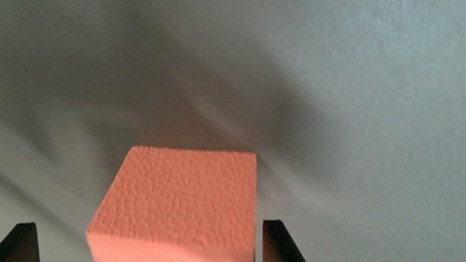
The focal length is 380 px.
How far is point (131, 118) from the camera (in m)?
0.181
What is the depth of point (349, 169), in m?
0.167
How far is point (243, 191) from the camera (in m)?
0.151
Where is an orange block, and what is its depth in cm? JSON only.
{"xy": [170, 235], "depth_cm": 13.2}
